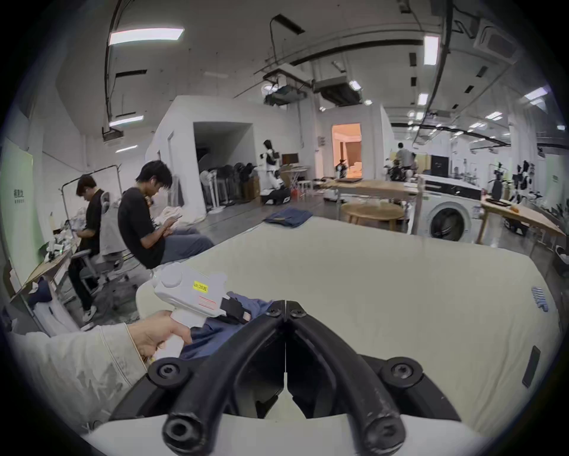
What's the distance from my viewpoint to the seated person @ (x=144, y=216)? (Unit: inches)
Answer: 34.0
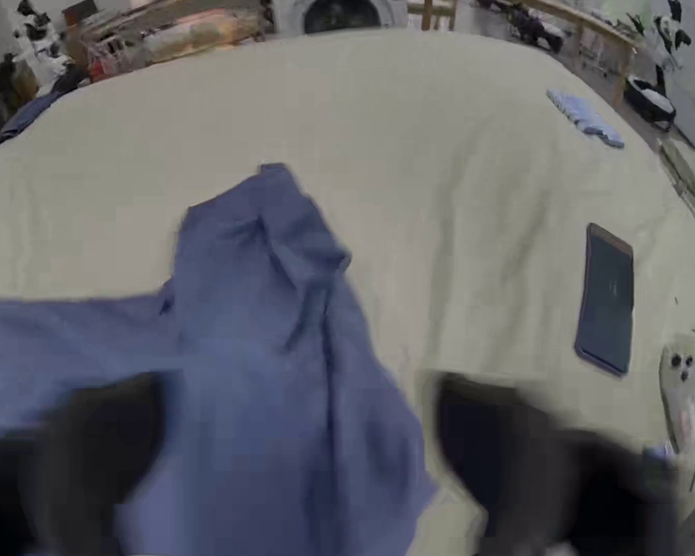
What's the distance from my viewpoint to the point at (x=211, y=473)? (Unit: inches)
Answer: 6.5
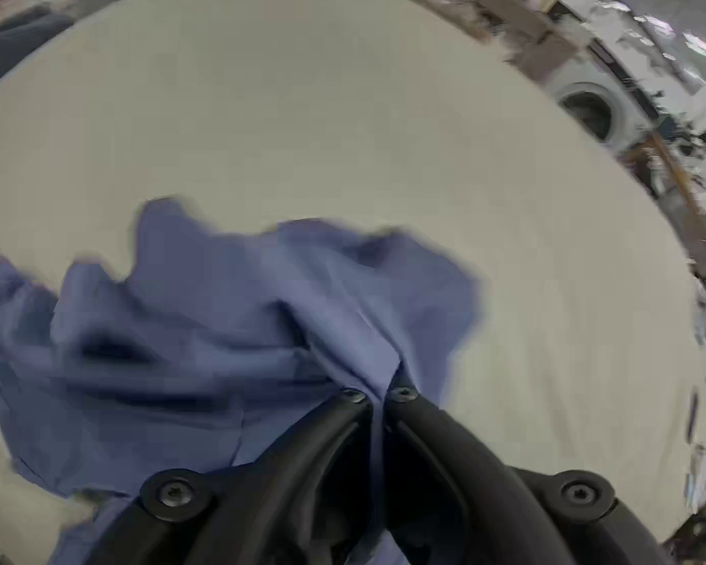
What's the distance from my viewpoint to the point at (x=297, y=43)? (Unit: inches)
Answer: 10.2
